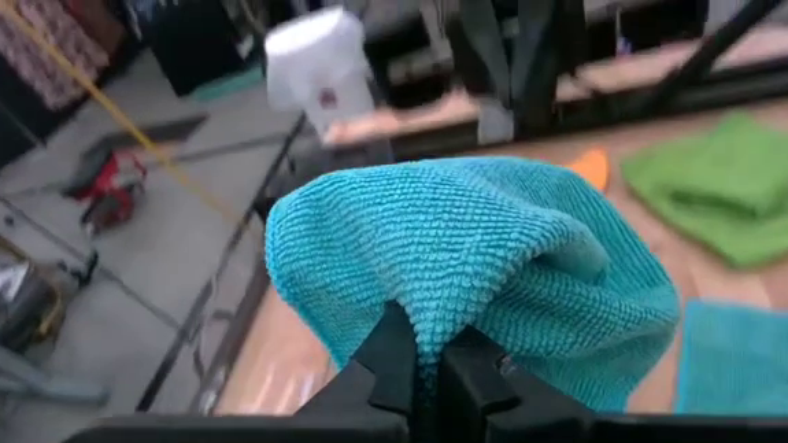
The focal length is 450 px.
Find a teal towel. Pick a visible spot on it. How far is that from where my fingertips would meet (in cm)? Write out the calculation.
Where the fingertips would meet: at (420, 329), depth ≈ 11.0 cm
Teal towel: at (480, 239), depth ≈ 9.6 cm
Forward = object depth − fingertip depth = 9.6 − 11.0 = -1.4 cm
Right of the fingertips ≈ 1.2 cm
Down from the fingertips ≈ -2.2 cm
Distance = √(forward² + right² + down²) = √((-1.4)² + 1.2² + (-2.2)²) = 2.9 cm
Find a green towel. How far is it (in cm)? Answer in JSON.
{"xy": [724, 180], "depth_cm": 43.7}
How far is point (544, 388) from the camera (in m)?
0.064
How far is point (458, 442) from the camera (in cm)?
7.6
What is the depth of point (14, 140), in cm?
475.8
